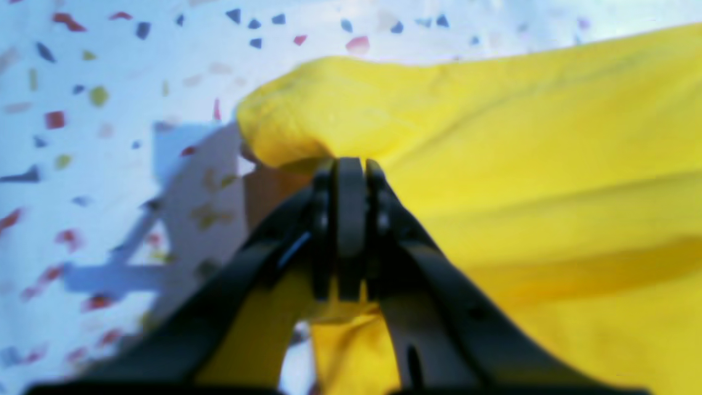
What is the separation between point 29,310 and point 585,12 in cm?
36.2

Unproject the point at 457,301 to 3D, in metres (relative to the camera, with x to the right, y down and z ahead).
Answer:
(0.021, 0.021, 0.067)

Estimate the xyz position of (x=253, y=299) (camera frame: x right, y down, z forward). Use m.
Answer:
(-0.020, 0.021, 0.068)

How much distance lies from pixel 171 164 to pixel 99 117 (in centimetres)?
4.8

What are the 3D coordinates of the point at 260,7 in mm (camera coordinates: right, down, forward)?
(-54, -112, 200)

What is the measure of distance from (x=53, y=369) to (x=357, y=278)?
0.595ft

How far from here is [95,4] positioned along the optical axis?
0.630 feet

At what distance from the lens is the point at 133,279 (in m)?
0.175

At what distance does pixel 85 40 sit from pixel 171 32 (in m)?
0.048

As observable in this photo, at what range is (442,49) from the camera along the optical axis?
0.668ft

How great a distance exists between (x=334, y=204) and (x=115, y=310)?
0.151 m

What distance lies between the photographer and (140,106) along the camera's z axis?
0.187 metres

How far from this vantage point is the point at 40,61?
0.605ft

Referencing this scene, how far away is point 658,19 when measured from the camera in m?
0.214

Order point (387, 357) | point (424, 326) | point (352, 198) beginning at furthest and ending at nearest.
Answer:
point (387, 357) → point (352, 198) → point (424, 326)

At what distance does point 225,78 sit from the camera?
19.3 cm

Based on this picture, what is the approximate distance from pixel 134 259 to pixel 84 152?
0.216ft

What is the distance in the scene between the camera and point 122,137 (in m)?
0.184

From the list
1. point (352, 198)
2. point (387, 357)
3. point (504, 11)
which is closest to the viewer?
point (352, 198)

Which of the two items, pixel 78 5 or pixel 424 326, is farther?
pixel 78 5

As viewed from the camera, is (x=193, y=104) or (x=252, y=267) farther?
(x=193, y=104)

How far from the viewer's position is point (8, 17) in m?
0.186

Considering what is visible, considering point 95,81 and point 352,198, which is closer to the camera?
point 352,198
